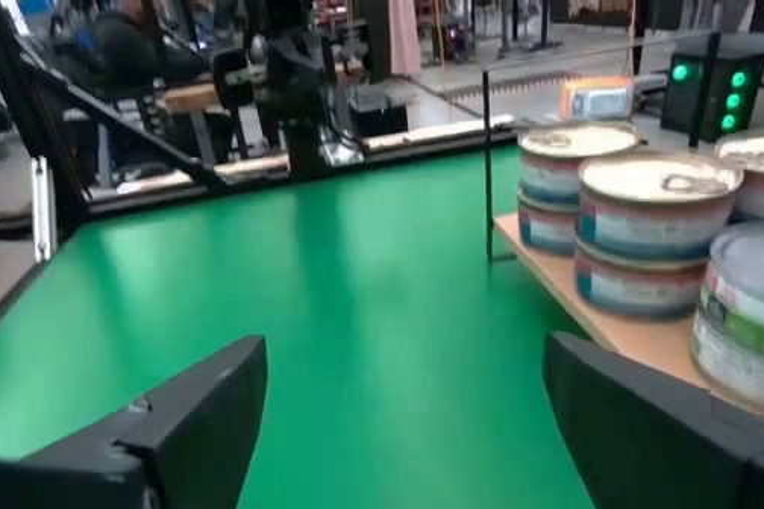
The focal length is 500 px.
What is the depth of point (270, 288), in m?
0.479
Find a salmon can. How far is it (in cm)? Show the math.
Location: (648, 290)
Edges: (629, 315), (639, 263)
Size in the image = √((639 - 629)² + (315 - 263)²) = 53 px
Actual size ≈ 3.4 cm
Depth = focal length · actual size / size in the image = 500 · 3.4 / 53 = 32.1 cm
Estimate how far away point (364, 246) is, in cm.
53.1
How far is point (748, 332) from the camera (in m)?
0.227
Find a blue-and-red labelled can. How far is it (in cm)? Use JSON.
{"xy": [657, 196], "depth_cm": 27.5}
